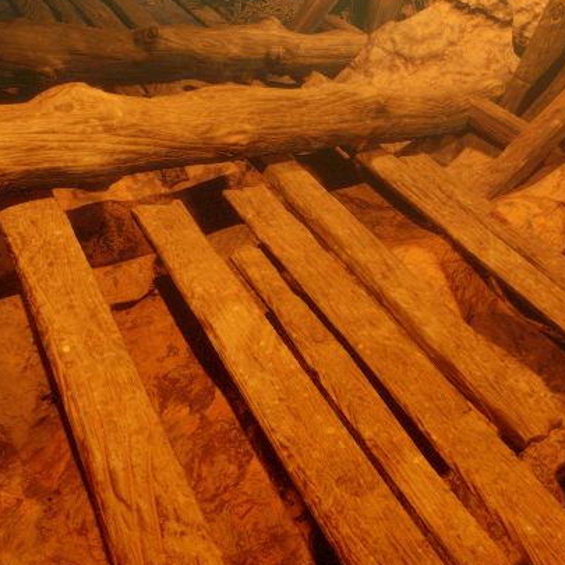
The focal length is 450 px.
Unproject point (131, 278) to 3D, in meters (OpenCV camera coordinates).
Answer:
(-0.88, -0.01, 2.68)

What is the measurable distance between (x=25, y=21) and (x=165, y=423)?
2511 millimetres

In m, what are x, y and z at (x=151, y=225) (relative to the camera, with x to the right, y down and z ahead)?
(-0.61, -0.26, 2.14)

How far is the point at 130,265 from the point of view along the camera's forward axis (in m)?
2.74

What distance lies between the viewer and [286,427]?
146 cm

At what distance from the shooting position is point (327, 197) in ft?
8.27

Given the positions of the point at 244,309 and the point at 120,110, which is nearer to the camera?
the point at 244,309

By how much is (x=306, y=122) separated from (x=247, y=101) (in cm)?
37

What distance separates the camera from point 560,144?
2.95m

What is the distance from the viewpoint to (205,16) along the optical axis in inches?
176

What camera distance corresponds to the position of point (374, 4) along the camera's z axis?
4190mm

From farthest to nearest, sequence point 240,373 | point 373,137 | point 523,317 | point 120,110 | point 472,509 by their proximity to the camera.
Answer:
point 373,137
point 523,317
point 120,110
point 472,509
point 240,373

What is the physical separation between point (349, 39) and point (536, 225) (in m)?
2.25

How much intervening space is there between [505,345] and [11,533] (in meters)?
2.39

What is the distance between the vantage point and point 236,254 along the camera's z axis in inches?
82.4

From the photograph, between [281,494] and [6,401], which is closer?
[281,494]

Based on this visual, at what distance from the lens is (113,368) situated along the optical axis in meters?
1.52

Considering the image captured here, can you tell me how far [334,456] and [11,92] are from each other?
10.7ft

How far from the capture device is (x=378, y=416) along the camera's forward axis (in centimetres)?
154

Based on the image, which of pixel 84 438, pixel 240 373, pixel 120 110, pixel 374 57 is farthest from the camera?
pixel 374 57

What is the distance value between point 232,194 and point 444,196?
1.30 m

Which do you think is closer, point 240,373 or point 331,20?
point 240,373

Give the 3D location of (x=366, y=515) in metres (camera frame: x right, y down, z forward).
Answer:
(0.25, 0.70, 1.28)
